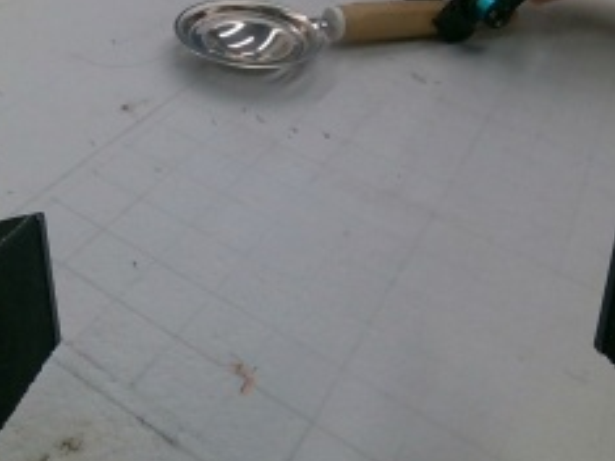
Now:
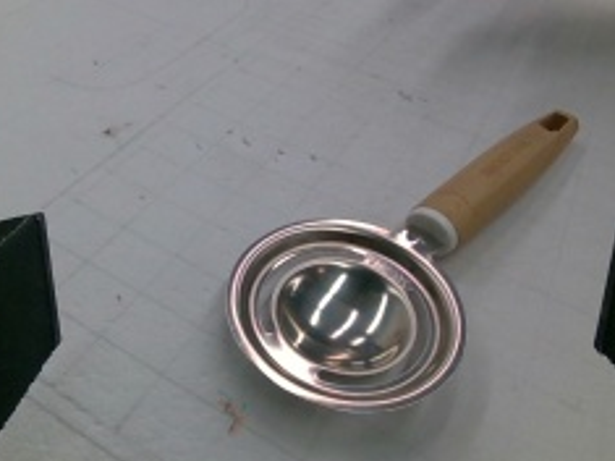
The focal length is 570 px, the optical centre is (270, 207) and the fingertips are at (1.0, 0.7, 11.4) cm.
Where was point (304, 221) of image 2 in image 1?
[317, 195]
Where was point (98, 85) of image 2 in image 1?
[116, 63]
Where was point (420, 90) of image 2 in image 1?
[433, 73]
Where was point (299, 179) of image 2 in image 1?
[312, 155]
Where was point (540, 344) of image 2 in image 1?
[547, 318]
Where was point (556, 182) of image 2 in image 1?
[567, 163]
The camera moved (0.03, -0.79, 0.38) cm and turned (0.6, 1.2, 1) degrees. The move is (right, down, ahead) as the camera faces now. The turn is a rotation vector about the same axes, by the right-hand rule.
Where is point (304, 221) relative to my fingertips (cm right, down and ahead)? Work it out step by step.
Same point in image 1: (317, 195)
Lens distortion: small
With the camera's turn undone = (317, 195) rotated by (-0.6, -1.2, -1) degrees = (305, 200)
Disparity in y = 200 - 221 = -21 px
Pixels from centre = 200 - 207 = -7 px
Depth = (focal length * move down - pixels from centre * move ahead) / disparity = (570 * (-0.79) - (-7) * 0.38) / (-21) = (-450.3 - (-2.66)) / (-21) = -447.64 / (-21) = 21.3 cm
Right of the camera = (x - centre x) * depth / focal length = (304 - 270) * 21.3 / 570 = 1.3 cm
Down from the camera = (y - centre y) * depth / focal length = (221 - 207) * 21.3 / 570 = 0.5 cm
From the fingertips = (right, down, depth) - fingertips = (1.3, 0.5, 21.3) - (1.0, 0.7, 11.4) = (0.3, -0.2, 9.9) cm
If I closed now, would that point be between the fingertips? no
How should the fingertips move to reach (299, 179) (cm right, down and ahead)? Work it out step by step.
Same point in image 1: (312, 155)
Lens distortion: small
With the camera's turn undone = (312, 155) rotated by (-0.6, -1.2, -1) degrees = (299, 160)
Disparity in y = 160 - 179 = -19 px
Pixels from centre = 160 - 207 = -47 px
Depth = (focal length * move down - pixels from centre * move ahead) / disparity = (570 * (-0.79) - (-47) * 0.38) / (-19) = (-450.3 - (-17.86)) / (-19) = -432.44 / (-19) = 22.8 cm
Right of the camera = (x - centre x) * depth / focal length = (299 - 270) * 22.8 / 570 = 1.2 cm
Down from the camera = (y - centre y) * depth / focal length = (179 - 207) * 22.8 / 570 = -1.1 cm
From the fingertips = (right, down, depth) - fingertips = (1.2, -1.1, 22.8) - (1.0, 0.7, 11.4) = (0.2, -1.8, 11.4) cm
If I closed now, would that point be between the fingertips? no
